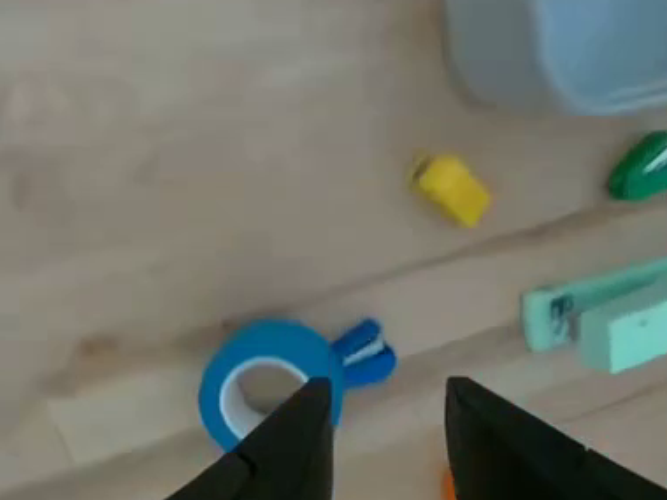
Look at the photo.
1. If the robot picked up the white bin at (592, 44), which way would it have to carry it in the image to reach the blue tape roll, down or up?
down
2. hey, in this photo is the white bin at (592, 44) on the left or right side of the blue tape roll?
right
3. Determine whether a 8 cm forward translation of the gripper moves the fingertips beyond the point level with the white bin at (592, 44).
No
4. If the gripper moves 8 cm straight forward, do its fingertips overshoot the position level with the blue tape roll?
No
